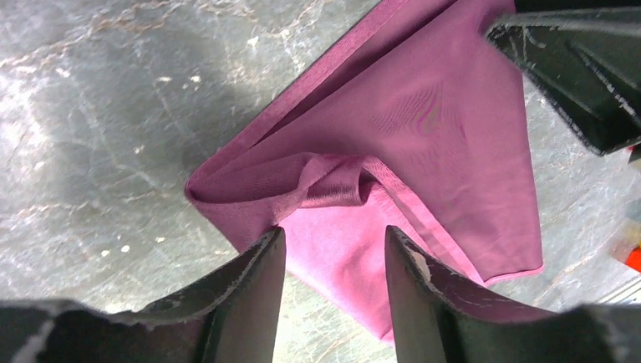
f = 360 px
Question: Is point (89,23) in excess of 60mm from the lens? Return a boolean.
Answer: True

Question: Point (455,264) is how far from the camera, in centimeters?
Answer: Roughly 26.4cm.

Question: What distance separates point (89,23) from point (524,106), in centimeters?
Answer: Roughly 22.7cm in a straight line.

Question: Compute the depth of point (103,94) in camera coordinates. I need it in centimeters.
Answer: I'd say 12.7cm.

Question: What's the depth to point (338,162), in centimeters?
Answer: Around 16.8cm.

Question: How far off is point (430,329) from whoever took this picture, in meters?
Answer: I'd say 0.073m.

